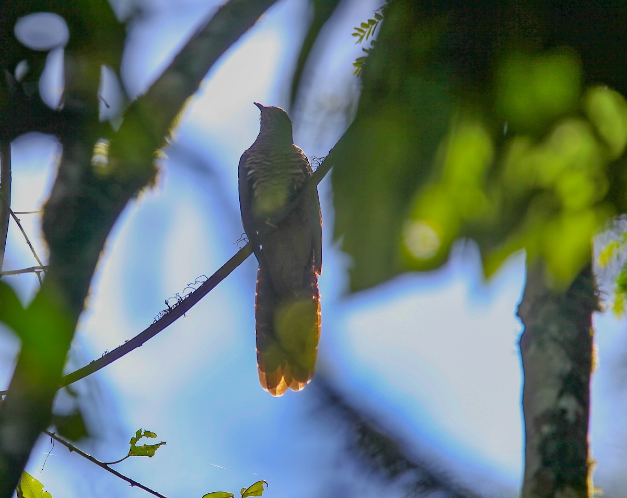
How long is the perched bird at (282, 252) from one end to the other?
0.39m
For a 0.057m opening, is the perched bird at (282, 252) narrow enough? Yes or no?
no
